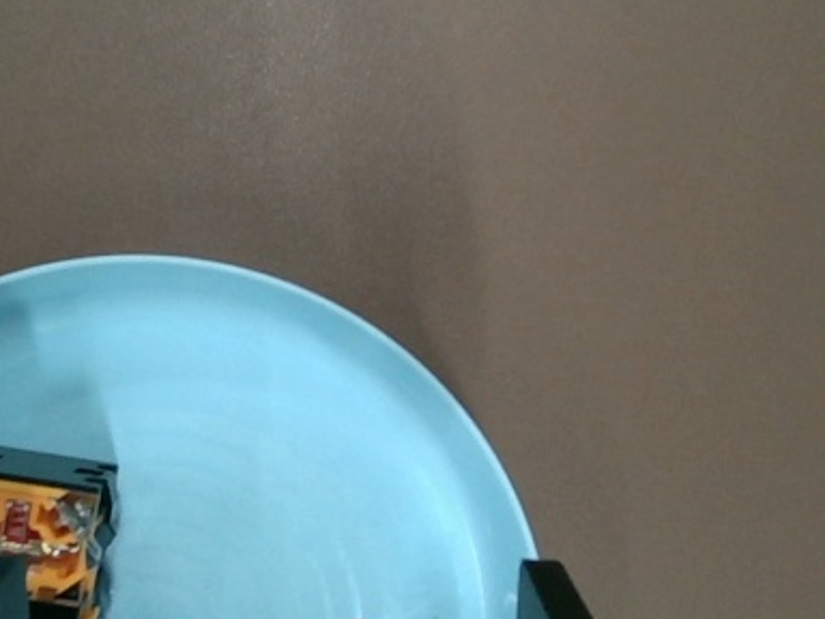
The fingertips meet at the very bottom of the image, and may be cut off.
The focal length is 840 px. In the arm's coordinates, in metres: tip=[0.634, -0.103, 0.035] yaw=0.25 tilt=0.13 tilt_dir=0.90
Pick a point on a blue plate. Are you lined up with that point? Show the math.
Blue plate: at (321, 549)
Going straight down, the gripper lands at: (266, 549)
Offset right in the picture ≈ 0.013 m
Offset up in the picture ≈ 0.000 m
Picture right, in the arm's axes = (cos(yaw), sin(yaw)) = (cos(0.25), sin(0.25)) = (0.969, 0.247)
Picture up, in the arm's axes = (-sin(yaw), cos(yaw)) = (-0.247, 0.969)
Move = offset right · picture right + offset up · picture up = 0.013 · (0.969, 0.247) + 0.000 · (-0.247, 0.969) = (0.013, 0.003) m
Goal = tip + move = (0.634, -0.103) + (0.013, 0.003) = (0.647, -0.100) m
Distance to move = √(0.013² + 0.003²) = 0.013 m
Lined up (within 0.02 m)? 0.013 < 0.02, so yes
